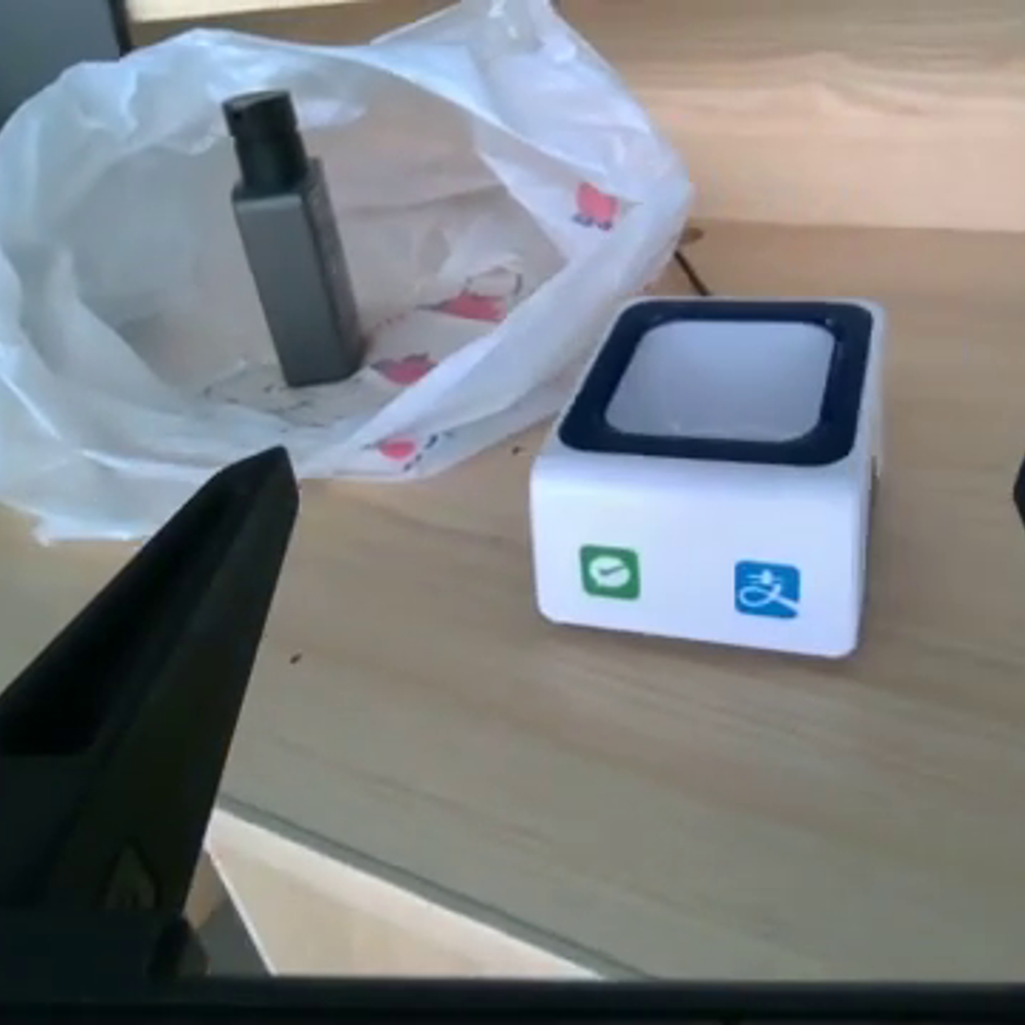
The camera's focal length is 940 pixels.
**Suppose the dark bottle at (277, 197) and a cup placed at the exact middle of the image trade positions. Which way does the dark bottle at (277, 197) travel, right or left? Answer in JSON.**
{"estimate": "right"}

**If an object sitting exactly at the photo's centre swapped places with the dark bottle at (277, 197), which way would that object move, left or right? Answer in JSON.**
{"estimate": "left"}

